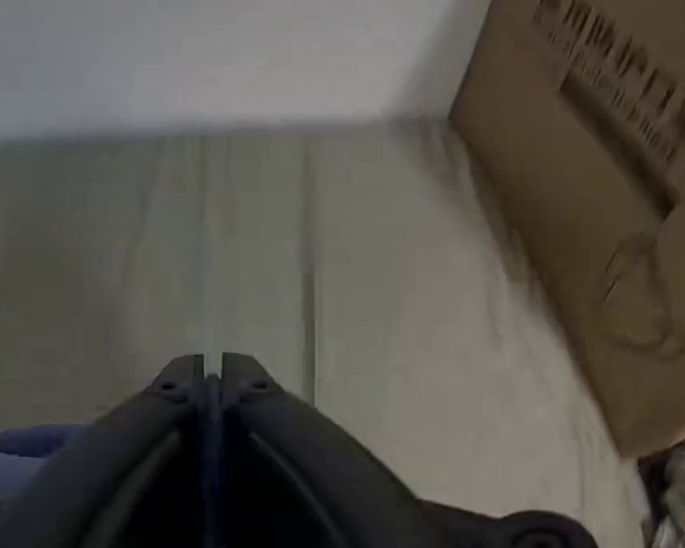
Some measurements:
**Question:** Depth of pixel (282, 347) from the viewer?
**Answer:** roughly 17.9 in

**Question:** the depth at pixel (430, 339)?
**Answer:** roughly 19.8 in

**Question:** Estimate the distance between the camera and pixel (469, 298).
**Answer:** roughly 21.6 in

**Question:** How far off is pixel (457, 442) from pixel (271, 77)?
**Answer:** roughly 20.0 in

